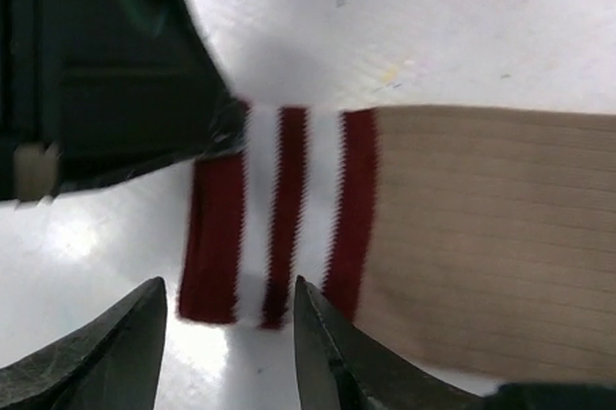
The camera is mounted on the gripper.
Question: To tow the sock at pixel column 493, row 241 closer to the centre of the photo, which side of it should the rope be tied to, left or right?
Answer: left

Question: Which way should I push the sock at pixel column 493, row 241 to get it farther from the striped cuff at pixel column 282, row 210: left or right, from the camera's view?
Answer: right

